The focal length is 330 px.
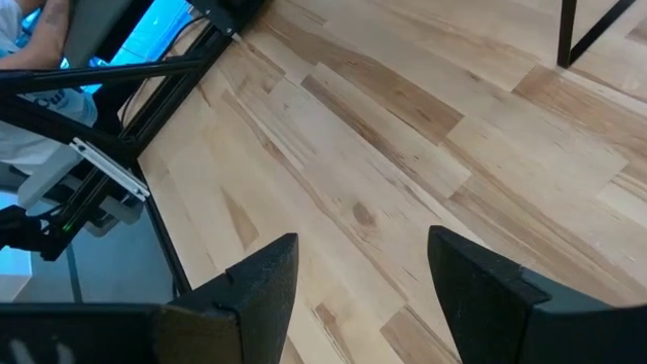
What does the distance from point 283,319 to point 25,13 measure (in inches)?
59.63

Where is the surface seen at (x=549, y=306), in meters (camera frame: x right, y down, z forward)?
(0.039, 0.022, 0.057)

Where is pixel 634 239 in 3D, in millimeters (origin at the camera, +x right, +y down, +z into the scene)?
(243, 45, 253)

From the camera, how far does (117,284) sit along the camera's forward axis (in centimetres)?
192.1

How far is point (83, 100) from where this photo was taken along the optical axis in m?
1.105

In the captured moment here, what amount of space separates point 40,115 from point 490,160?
0.652 metres

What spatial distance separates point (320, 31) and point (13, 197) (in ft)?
3.784

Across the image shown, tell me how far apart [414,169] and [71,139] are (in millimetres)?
577

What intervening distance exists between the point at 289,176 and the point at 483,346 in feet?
1.283

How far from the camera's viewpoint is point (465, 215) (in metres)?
0.322

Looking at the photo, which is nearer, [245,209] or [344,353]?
[344,353]

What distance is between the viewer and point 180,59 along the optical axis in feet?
2.012

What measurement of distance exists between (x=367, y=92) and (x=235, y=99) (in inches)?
9.79

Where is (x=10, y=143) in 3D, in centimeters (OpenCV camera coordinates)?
(-95.6, -11.8, 102.7)

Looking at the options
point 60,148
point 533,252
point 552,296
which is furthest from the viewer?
point 60,148

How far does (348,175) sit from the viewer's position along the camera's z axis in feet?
1.330

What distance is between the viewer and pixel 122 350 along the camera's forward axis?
0.037 metres

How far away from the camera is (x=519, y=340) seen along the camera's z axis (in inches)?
2.34

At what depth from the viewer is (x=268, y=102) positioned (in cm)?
52.1

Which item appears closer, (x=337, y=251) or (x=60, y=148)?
(x=337, y=251)

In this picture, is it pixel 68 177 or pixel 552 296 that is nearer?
pixel 552 296

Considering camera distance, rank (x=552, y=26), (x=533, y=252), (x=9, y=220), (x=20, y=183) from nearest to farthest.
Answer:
(x=533, y=252), (x=552, y=26), (x=9, y=220), (x=20, y=183)

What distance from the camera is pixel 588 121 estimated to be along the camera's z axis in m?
0.294
